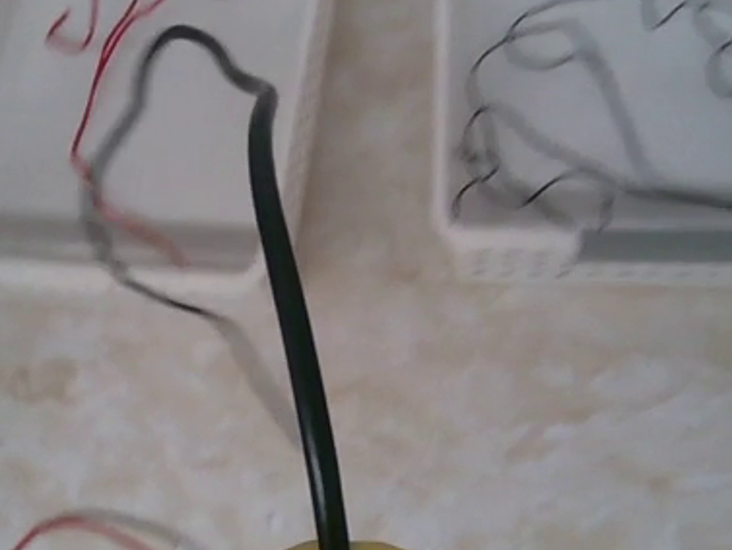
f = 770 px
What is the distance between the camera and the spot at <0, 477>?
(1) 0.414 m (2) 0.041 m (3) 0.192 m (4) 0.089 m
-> 1
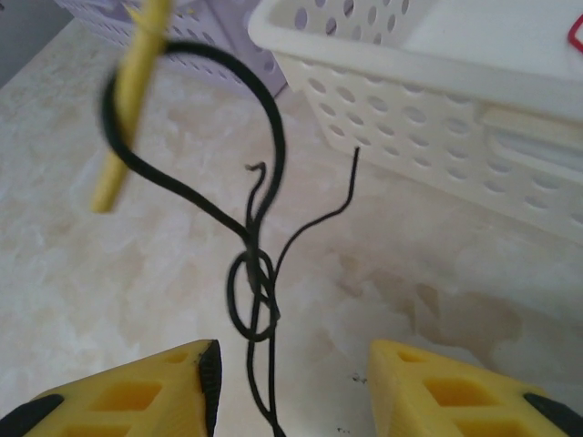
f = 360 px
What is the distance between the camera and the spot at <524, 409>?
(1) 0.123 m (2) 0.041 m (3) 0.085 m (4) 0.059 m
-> 4
